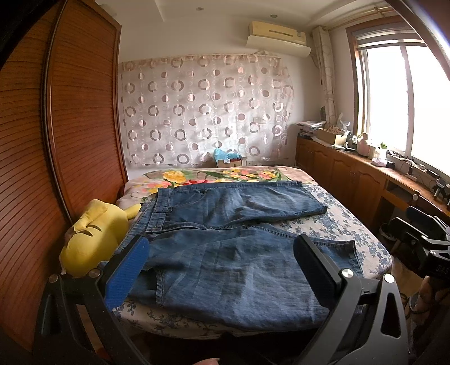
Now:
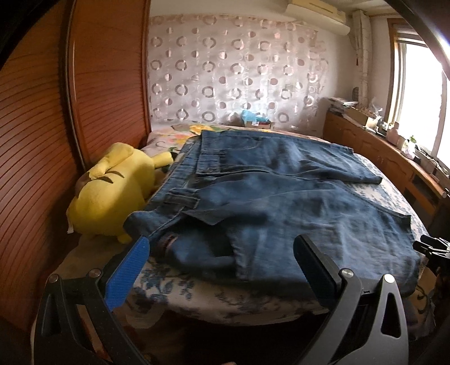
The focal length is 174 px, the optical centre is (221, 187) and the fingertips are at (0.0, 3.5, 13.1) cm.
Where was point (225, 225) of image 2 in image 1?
[156, 270]
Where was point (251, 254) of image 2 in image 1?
[166, 289]
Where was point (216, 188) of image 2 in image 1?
[152, 245]
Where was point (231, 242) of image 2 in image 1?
[157, 281]
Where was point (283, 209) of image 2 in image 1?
[198, 258]
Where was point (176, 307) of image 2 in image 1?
[125, 319]
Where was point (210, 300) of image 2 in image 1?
[144, 316]
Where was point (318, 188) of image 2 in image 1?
[237, 236]
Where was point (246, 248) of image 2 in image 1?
[165, 286]
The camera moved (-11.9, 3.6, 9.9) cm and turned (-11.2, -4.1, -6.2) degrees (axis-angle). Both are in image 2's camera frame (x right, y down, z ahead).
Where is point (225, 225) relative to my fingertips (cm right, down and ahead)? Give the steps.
Same point in image 1: (156, 270)
Lens distortion: too large to triangulate
Depth by eye: about 21.5 cm
Right of the camera = (x - centre x) * depth / focal length = (225 - 221) * 21.5 / 174 = 0.5 cm
Down from the camera = (y - centre y) * depth / focal length = (225 - 187) * 21.5 / 174 = 4.7 cm
From the fingertips = (right, down, depth) - fingertips = (0.5, 4.7, 21.5) - (0.0, 3.5, 13.1) = (0.5, 1.2, 8.4) cm
Between the fingers? no
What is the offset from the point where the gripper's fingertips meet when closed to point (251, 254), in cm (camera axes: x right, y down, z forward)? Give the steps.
Same point in image 1: (166, 289)
Lens distortion: too large to triangulate
Depth by eye: about 17.8 cm
Right of the camera: about 3.3 cm
Down from the camera: about 7.3 cm
From the fingertips = (right, down, depth) - fingertips = (3.3, 7.3, 17.8) - (0.0, 3.5, 13.1) = (3.3, 3.8, 4.7) cm
Between the fingers? no
